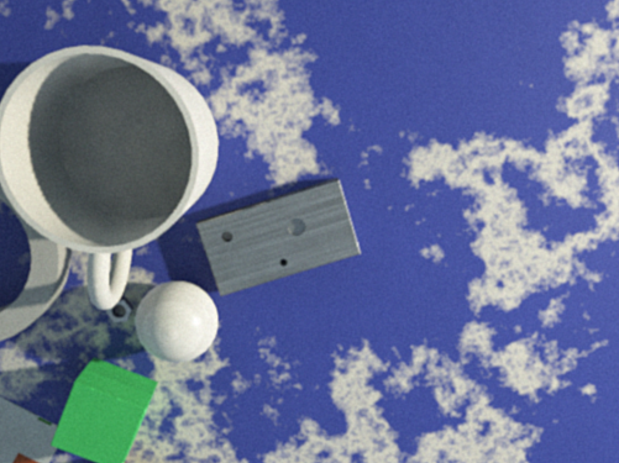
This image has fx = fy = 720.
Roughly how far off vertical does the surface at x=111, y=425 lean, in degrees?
90
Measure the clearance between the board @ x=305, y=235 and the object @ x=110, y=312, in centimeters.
5.3
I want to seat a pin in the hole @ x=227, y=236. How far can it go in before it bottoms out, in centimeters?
0.8
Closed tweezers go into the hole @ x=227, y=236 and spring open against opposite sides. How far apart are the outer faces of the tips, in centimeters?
0.6
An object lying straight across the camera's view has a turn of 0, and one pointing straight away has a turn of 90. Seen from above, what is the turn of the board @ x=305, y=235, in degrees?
17
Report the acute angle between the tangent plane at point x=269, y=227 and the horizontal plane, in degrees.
0
